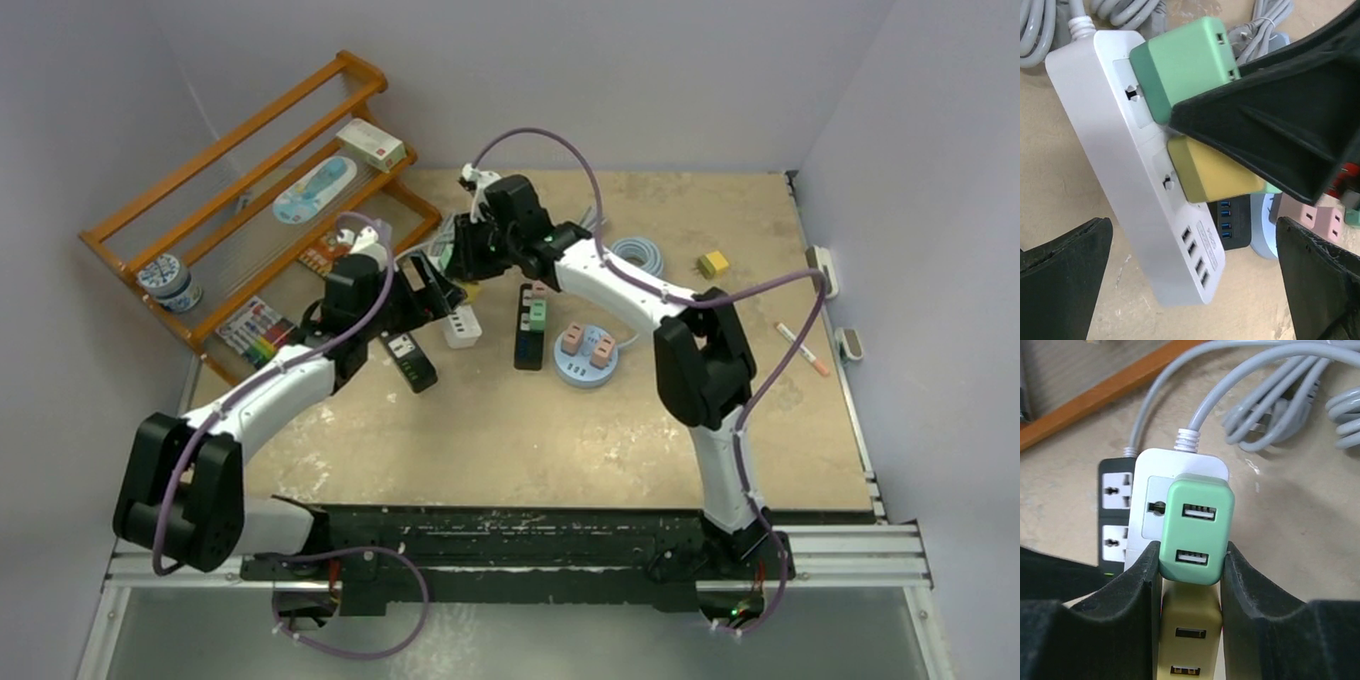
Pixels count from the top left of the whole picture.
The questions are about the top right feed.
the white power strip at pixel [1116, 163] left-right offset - left 4 cm
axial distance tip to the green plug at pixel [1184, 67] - 5 cm
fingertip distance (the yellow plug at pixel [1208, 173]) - 3 cm
